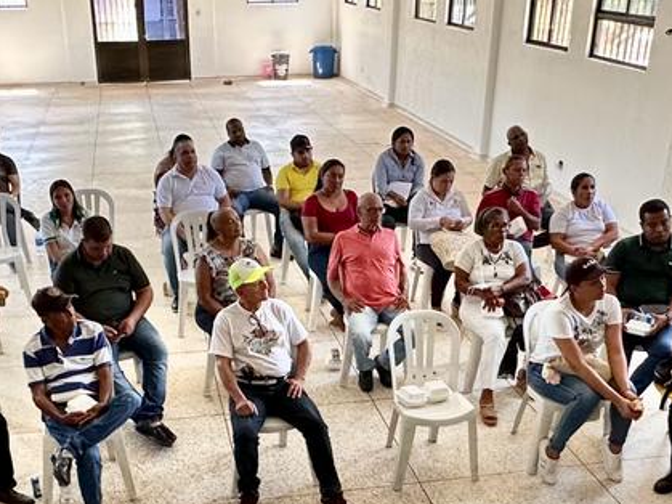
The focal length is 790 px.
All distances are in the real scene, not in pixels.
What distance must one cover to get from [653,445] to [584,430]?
0.34m

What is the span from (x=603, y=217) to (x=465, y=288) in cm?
137

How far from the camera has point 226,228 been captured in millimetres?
4325

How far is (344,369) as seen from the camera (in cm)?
473

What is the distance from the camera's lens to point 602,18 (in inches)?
317

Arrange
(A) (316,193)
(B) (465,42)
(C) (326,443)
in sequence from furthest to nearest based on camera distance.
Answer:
(B) (465,42)
(A) (316,193)
(C) (326,443)

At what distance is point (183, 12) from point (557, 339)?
14182 millimetres

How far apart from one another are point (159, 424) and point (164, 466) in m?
0.28

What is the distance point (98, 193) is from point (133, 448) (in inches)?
106

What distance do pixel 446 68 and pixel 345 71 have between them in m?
5.52

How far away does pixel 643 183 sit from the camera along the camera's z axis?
24.0ft

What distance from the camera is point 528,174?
599cm

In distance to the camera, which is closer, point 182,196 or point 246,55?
point 182,196

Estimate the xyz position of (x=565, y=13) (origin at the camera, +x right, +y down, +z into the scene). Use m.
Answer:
(2.33, -2.44, 8.77)

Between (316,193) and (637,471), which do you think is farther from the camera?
(316,193)

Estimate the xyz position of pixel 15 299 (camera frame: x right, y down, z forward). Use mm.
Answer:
(-2449, 357, 5764)

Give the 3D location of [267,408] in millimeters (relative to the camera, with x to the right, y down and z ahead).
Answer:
(-320, 714, 3519)

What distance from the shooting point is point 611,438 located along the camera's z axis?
13.0ft

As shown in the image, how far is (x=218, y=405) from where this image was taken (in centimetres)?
446

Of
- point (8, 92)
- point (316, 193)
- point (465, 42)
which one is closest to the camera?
point (316, 193)

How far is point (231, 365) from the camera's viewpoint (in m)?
3.52

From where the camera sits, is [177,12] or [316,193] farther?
[177,12]

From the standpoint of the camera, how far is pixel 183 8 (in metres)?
16.2
